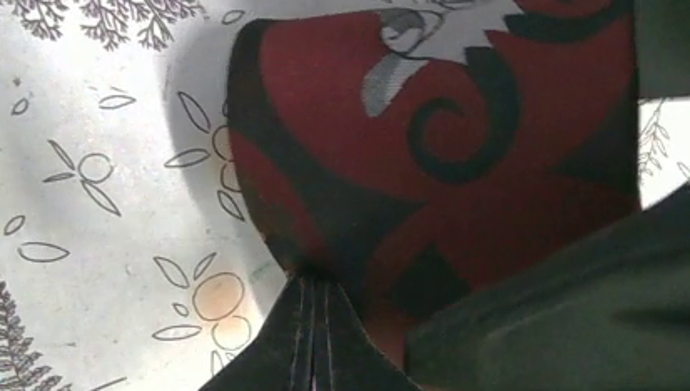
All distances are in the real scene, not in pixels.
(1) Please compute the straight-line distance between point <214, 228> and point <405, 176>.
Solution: 6.1 centimeters
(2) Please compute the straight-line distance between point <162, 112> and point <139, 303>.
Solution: 4.3 centimeters
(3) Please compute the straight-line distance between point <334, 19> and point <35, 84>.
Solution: 6.3 centimeters
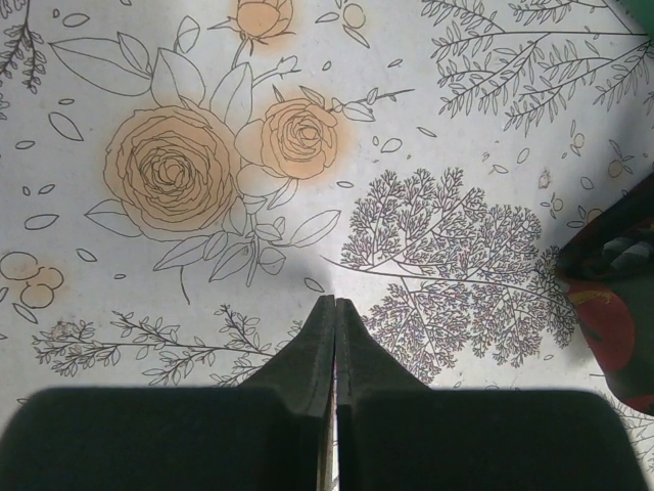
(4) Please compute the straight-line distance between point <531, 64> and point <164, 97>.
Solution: 13.6 centimeters
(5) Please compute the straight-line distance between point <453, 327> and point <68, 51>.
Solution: 16.1 centimeters
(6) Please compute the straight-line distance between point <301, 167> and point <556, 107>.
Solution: 11.0 centimeters
